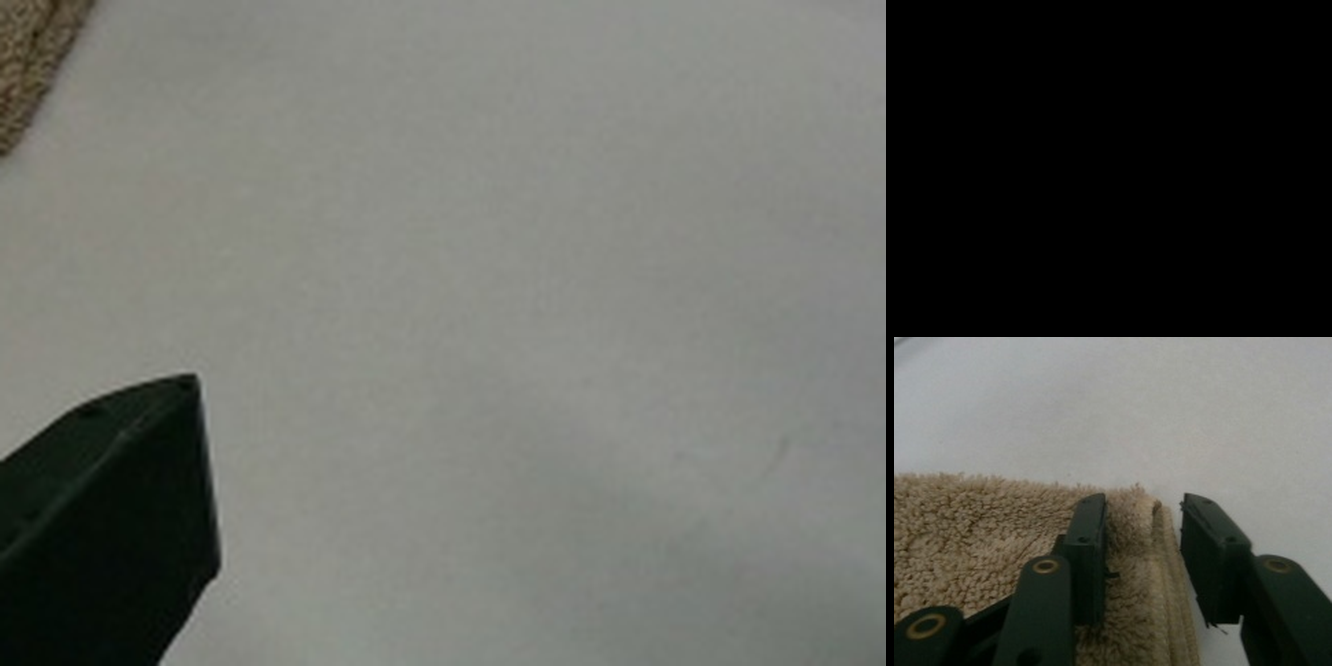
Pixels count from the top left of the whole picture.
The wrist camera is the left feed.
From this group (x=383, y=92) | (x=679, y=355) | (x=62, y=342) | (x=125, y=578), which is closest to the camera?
(x=125, y=578)

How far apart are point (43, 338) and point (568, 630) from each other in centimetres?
13.4

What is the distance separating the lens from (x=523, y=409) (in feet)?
0.525

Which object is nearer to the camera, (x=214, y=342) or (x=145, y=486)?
(x=145, y=486)

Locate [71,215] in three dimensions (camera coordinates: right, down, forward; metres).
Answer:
(-0.089, -0.028, 0.229)

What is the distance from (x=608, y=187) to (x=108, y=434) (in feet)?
0.428

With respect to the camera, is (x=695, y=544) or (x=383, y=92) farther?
(x=383, y=92)

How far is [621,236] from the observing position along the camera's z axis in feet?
0.584

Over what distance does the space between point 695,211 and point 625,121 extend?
0.033m

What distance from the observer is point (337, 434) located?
0.168 meters

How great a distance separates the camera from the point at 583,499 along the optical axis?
146 millimetres

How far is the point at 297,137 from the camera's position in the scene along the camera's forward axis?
22.5 cm

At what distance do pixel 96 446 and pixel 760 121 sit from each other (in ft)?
0.511

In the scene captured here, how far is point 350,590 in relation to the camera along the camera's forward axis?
148 mm

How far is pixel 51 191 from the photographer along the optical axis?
0.238 meters

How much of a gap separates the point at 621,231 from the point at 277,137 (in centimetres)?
9.5

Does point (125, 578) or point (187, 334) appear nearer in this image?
point (125, 578)

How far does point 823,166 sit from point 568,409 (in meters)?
0.075

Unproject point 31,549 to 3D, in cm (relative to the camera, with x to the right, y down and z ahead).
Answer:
(-2.9, 1.5, 6.7)

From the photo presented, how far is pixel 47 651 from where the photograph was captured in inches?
2.68

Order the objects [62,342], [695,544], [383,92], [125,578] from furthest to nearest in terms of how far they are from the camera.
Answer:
[383,92] → [62,342] → [695,544] → [125,578]

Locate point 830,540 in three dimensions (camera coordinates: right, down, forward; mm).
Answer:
(60, 32, 130)

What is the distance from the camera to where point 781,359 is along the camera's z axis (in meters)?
0.151
